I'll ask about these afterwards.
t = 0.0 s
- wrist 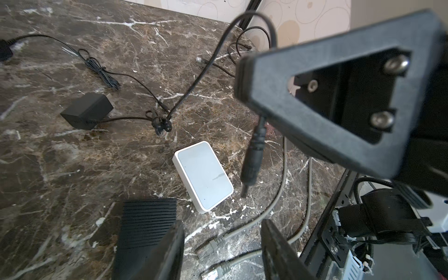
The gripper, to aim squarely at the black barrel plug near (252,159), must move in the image up.
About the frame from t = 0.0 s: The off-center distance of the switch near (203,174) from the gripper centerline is 2.7cm to the left.
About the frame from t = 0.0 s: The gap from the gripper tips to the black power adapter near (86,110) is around 24.3cm.
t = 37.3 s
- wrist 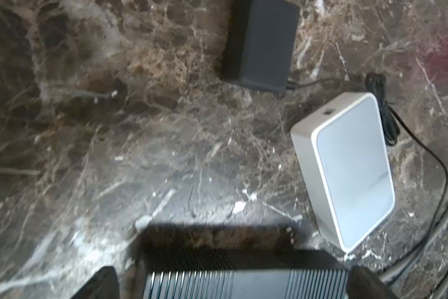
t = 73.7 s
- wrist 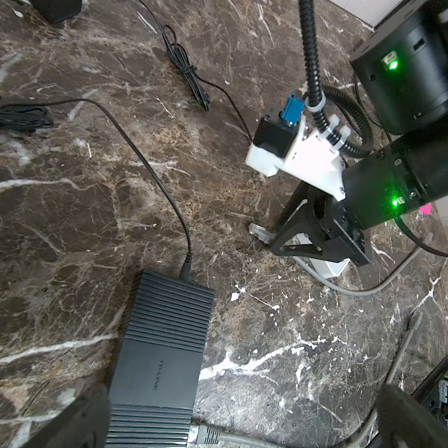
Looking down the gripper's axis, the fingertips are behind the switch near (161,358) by 9.0cm.
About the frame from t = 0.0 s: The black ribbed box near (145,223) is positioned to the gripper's left.
